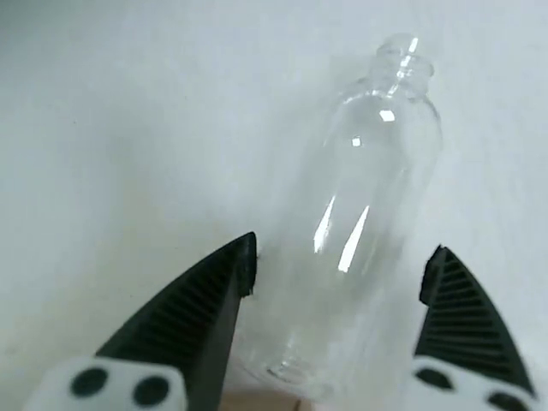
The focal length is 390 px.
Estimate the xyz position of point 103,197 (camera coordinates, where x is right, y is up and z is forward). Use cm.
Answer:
(-8.6, 0.4, 18.6)

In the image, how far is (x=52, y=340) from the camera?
0.177m

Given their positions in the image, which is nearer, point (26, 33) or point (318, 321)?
point (318, 321)

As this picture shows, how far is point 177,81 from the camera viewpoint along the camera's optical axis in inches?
7.42

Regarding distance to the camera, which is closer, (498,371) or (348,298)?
(498,371)

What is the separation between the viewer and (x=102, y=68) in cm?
20.0

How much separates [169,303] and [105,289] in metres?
0.095

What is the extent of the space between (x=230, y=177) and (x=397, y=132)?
0.075 meters

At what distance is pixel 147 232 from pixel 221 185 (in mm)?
41

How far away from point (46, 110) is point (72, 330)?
0.112 meters

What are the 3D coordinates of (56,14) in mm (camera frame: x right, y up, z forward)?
(-125, 105, 212)

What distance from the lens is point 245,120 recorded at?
17.6cm

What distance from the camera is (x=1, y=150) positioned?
0.203 metres

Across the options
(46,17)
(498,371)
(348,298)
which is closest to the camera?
(498,371)

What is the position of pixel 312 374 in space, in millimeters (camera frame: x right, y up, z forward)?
(11, -67, 153)

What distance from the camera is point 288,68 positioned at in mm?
176

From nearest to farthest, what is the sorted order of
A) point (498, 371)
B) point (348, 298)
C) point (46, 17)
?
point (498, 371), point (348, 298), point (46, 17)

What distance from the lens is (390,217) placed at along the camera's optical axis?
0.157 m

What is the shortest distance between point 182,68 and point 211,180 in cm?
5.9

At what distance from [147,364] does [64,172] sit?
0.485 feet

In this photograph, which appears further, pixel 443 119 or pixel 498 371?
pixel 443 119

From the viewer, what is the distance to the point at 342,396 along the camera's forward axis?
149 millimetres

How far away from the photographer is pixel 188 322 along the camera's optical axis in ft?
0.311
